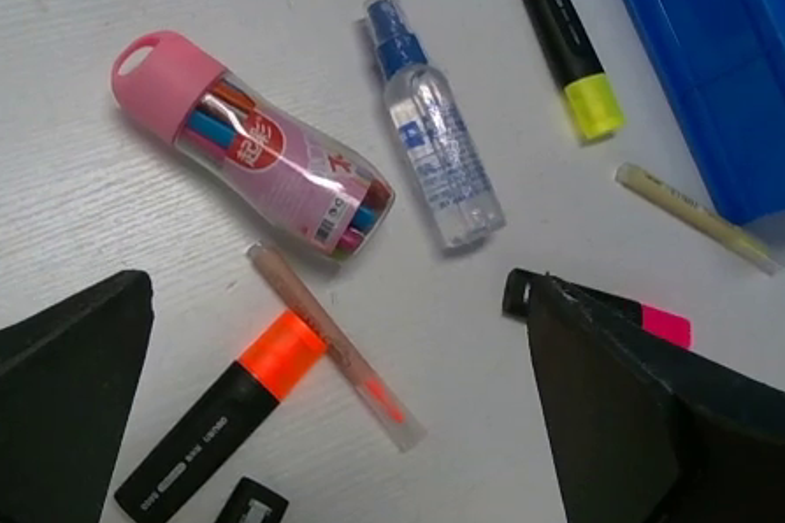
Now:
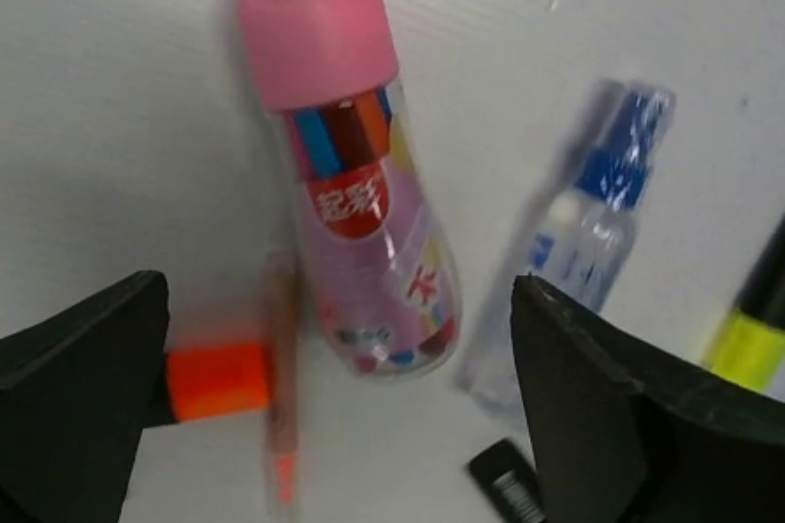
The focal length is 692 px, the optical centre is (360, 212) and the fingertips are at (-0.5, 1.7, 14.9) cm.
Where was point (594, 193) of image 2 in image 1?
[399, 69]
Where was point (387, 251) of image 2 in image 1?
[299, 153]
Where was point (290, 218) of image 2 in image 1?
[237, 198]
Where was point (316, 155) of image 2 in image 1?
[214, 133]
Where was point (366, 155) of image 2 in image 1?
[243, 111]
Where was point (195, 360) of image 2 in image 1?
[259, 352]
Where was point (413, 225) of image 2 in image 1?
[303, 133]
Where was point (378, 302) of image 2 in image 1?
[318, 189]
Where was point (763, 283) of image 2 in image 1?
[555, 60]
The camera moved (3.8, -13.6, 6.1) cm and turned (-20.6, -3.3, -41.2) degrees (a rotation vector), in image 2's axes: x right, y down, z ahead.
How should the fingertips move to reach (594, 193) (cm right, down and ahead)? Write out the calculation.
In image 1: (399, 69)
Lens distortion: small
Corrected for the turn = (399, 69) rotated by (20.6, 3.3, 41.2) degrees = (636, -113)
Disparity in y = -113 − 193 = -306 px
Pixels from centre = -113 − 212 = -325 px
Depth = (focal length × move down − pixels from centre × move ahead) ÷ disparity = (692 × (-13.6) − (-325) × 6.1) ÷ (-306) = (-9411.2 − (-1982.5)) ÷ (-306) = -7428.7 ÷ (-306) = 24.3 cm
Right of the camera = (x − centre x) × depth ÷ focal length = (594 − 360) × 24.3 ÷ 692 = 8.2 cm
Down from the camera = (y − centre y) × depth ÷ focal length = (193 − 212) × 24.3 ÷ 692 = -0.7 cm
Offset = (right, down, depth) − fingertips = (8.2, -0.7, 24.3) − (-0.5, 1.7, 14.9) = (8.7, -2.4, 9.4) cm
Is that point where the fingertips would close? no
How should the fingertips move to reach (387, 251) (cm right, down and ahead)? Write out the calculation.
In image 1: (299, 153)
Lens distortion: small
Corrected for the turn = (299, 153) rotated by (20.6, 3.3, 41.2) degrees = (484, -110)
Disparity in y = -110 − 251 = -361 px
Pixels from centre = -110 − 212 = -322 px
Depth = (focal length × move down − pixels from centre × move ahead) ÷ disparity = (692 × (-13.6) − (-322) × 6.1) ÷ (-361) = (-9411.2 − (-1964.2)) ÷ (-361) = -7447 ÷ (-361) = 20.6 cm
Right of the camera = (x − centre x) × depth ÷ focal length = (387 − 360) × 20.6 ÷ 692 = 0.8 cm
Down from the camera = (y − centre y) × depth ÷ focal length = (251 − 212) × 20.6 ÷ 692 = 1.2 cm
Offset = (right, down, depth) − fingertips = (0.8, 1.2, 20.6) − (-0.5, 1.7, 14.9) = (1.3, -0.5, 5.7) cm
Is that point where the fingertips would close? no
